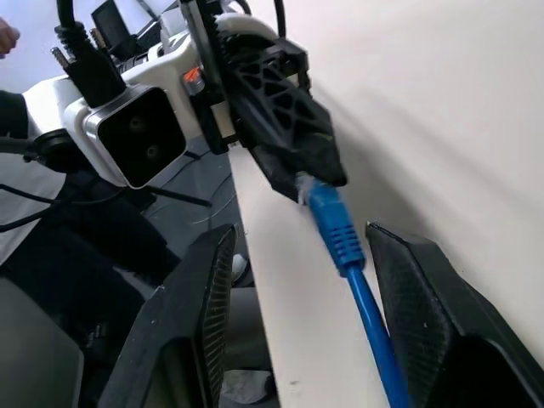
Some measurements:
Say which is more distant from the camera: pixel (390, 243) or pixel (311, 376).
Pixel (311, 376)
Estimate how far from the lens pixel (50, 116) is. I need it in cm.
21.9 cm
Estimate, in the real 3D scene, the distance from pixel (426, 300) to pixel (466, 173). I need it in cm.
14.6 cm
